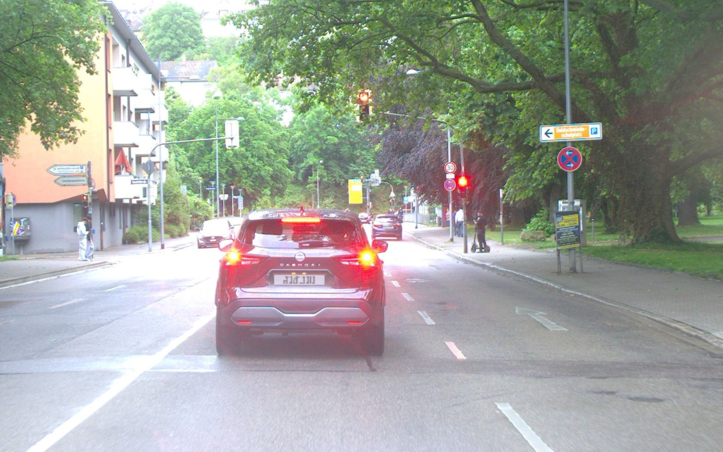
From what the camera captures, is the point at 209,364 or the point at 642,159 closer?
the point at 209,364

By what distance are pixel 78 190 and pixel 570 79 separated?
3070cm

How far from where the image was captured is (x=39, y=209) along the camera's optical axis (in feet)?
233

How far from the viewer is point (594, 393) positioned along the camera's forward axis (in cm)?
1330

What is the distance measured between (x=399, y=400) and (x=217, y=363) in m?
3.43

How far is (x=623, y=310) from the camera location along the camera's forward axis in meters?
23.9

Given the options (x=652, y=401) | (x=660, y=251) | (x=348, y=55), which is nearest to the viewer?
(x=652, y=401)

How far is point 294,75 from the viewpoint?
47.3 metres

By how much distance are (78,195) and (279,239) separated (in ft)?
188

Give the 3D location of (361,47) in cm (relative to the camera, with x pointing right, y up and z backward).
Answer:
(0, 581, -4877)

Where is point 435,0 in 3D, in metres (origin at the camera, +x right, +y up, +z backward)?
(2.49, 7.54, -50.17)

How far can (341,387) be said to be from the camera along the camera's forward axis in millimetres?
13341

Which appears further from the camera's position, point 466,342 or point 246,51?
point 246,51

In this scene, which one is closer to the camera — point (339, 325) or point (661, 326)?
point (339, 325)

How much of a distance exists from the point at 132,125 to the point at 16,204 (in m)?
18.9

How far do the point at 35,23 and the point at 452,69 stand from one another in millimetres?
14323

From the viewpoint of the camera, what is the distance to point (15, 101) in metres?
43.3

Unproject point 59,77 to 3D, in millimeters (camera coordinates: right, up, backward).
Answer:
(-8912, 4345, -43902)

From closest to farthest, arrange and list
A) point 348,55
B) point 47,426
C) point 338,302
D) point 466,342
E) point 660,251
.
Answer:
point 47,426, point 338,302, point 466,342, point 660,251, point 348,55

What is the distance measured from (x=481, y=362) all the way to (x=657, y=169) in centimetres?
3199

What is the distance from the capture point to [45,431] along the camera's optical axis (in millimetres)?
10589

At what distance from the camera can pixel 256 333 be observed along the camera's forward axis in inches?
600

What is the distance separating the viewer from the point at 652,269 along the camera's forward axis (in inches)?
1428
